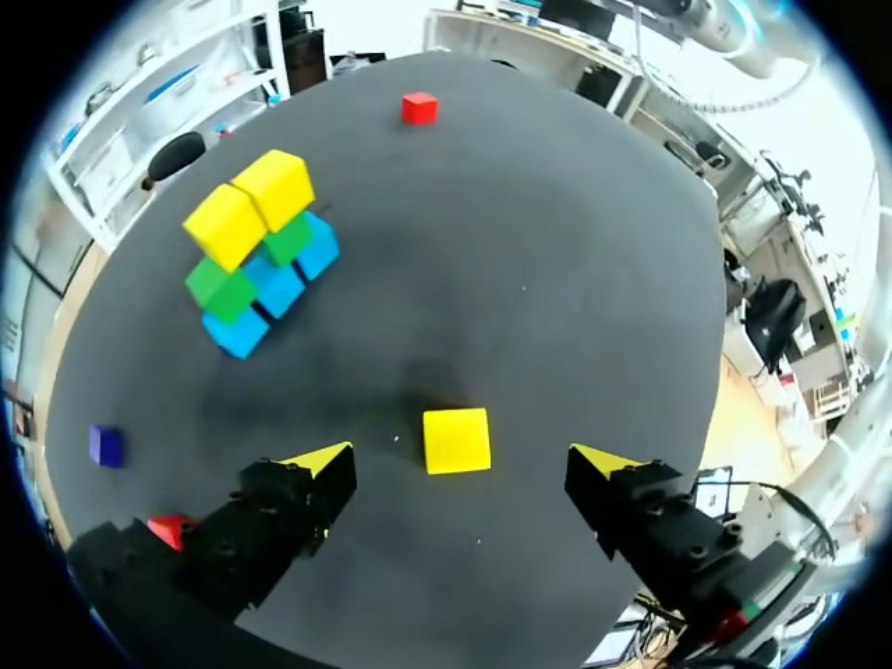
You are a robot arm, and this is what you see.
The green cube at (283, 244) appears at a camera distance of 14 cm.
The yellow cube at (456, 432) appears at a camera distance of 13 cm.
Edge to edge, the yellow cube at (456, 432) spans 3 cm.
